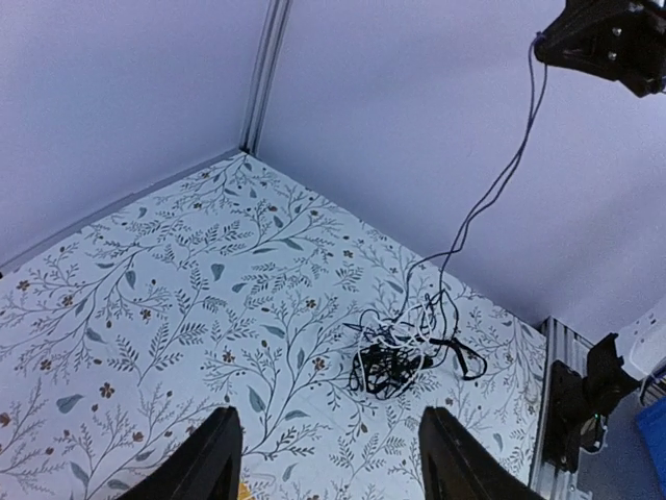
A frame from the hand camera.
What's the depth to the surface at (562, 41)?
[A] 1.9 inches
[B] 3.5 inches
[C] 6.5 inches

C

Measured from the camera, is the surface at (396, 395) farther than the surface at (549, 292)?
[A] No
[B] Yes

A

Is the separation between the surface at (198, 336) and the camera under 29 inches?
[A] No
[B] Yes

B

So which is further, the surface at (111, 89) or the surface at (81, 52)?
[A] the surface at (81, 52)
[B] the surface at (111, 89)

B

